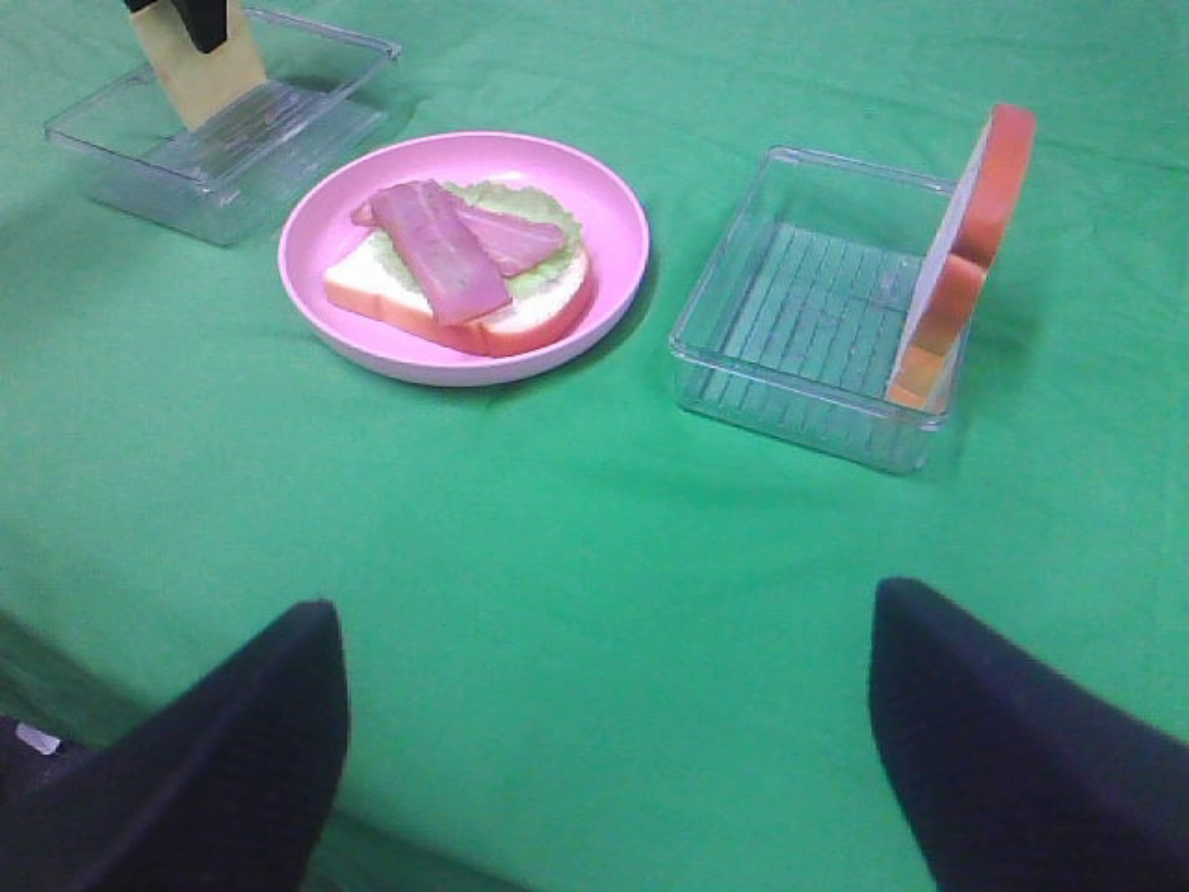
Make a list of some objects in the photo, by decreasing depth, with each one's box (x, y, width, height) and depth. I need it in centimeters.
1. clear plastic basket: [45, 7, 354, 238]; 58.3 cm
2. green lettuce leaf: [368, 180, 213, 121]; 54.3 cm
3. pink plate: [279, 132, 371, 255]; 53.9 cm
4. clear plastic basket: [671, 147, 295, 327]; 51.4 cm
5. pink ham slice: [351, 186, 216, 91]; 51.0 cm
6. bread slice: [325, 184, 269, 173]; 49.6 cm
7. pink ham slice: [368, 180, 143, 145]; 48.6 cm
8. bread slice: [884, 104, 153, 309]; 41.5 cm

